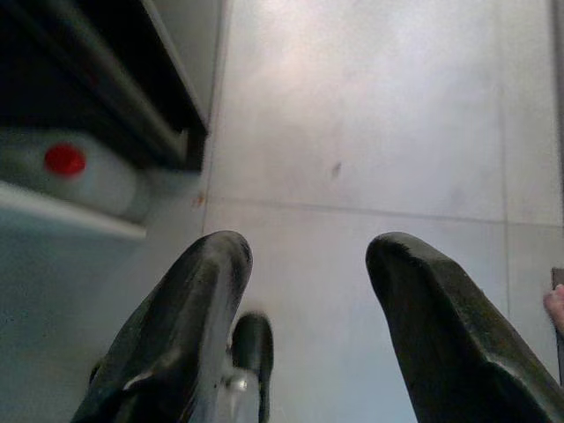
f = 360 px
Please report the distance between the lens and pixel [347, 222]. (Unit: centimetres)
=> 67.5 centimetres.
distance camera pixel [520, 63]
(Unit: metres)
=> 0.736 metres.
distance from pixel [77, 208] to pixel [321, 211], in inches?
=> 15.8 inches.
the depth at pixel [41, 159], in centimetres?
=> 46.1 centimetres.
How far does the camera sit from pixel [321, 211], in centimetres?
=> 67.8 centimetres.
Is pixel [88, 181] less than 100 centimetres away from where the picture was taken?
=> Yes.
